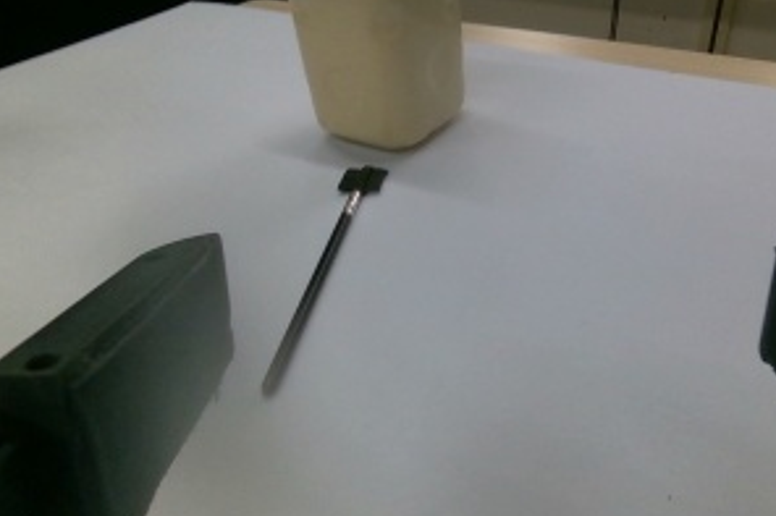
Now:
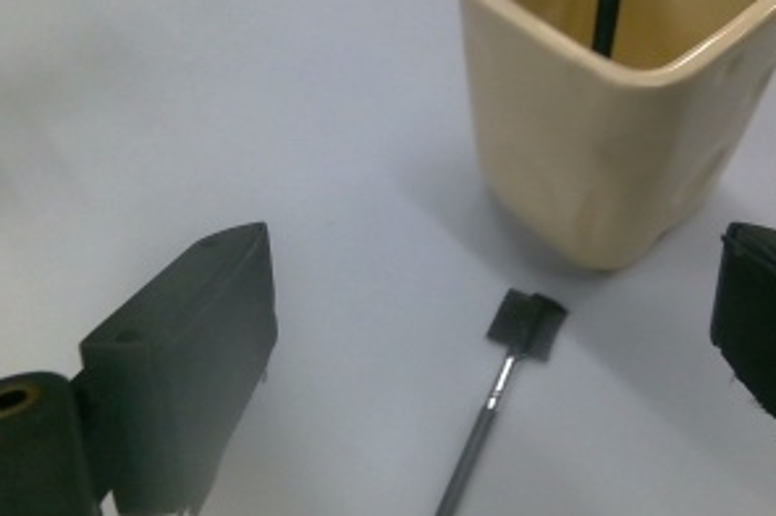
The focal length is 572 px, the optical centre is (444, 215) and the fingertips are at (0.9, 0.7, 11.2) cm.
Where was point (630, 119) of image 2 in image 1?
out of view
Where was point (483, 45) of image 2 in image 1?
[303, 1]
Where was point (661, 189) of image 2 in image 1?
[416, 63]
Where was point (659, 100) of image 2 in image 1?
out of view
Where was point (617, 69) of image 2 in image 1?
out of view
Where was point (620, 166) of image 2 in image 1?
[385, 37]
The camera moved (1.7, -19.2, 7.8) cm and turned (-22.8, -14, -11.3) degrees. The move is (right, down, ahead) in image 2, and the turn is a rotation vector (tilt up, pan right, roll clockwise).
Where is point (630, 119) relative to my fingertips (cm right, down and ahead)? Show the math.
In image 1: out of view, so can't triangulate
Depth by eye ≈ 14.9 cm
Right of the camera = (x - centre x) * depth / focal length = (630 - 444) * 14.9 / 572 = 4.8 cm
Down from the camera = (y - centre y) * depth / focal length = (119 - 215) * 14.9 / 572 = -2.5 cm
From the fingertips = (right, down, depth) - fingertips = (4.8, -2.5, 14.9) - (0.9, 0.7, 11.2) = (3.9, -3.2, 3.7) cm
Between the fingers? no
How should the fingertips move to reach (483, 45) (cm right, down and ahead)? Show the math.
In image 1: (303, 1)
Lens distortion: small
With the camera's turn undone = (303, 1) rotated by (22.8, 14, 11.3) degrees = (510, -331)
Shift in y = -331 - 45 = -376 px
Pixels from centre = -331 - 215 = -546 px
Depth = (focal length * move down - pixels from centre * move ahead) / shift = (572 * (-19.2) - (-546) * 7.8) / (-376) = (-10982.4 - (-4258.8)) / (-376) = -6723.6 / (-376) = 17.9 cm
Right of the camera = (x - centre x) * depth / focal length = (483 - 444) * 17.9 / 572 = 1.2 cm
Down from the camera = (y - centre y) * depth / focal length = (45 - 215) * 17.9 / 572 = -5.3 cm
From the fingertips = (right, down, depth) - fingertips = (1.2, -5.3, 17.9) - (0.9, 0.7, 11.2) = (0.3, -6.0, 6.7) cm
Between the fingers? no
